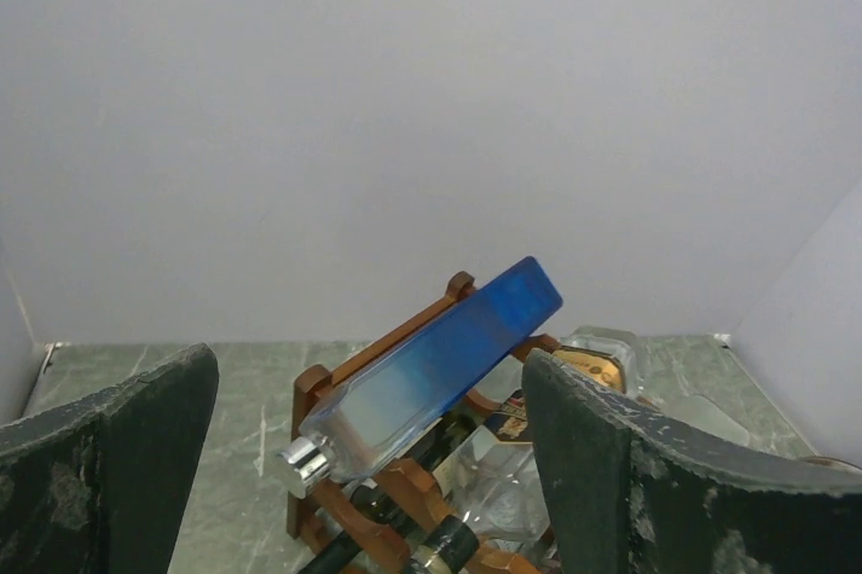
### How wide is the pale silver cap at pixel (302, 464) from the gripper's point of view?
1.3 inches, roughly.

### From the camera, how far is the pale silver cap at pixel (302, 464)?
It's about 13.1 inches away.

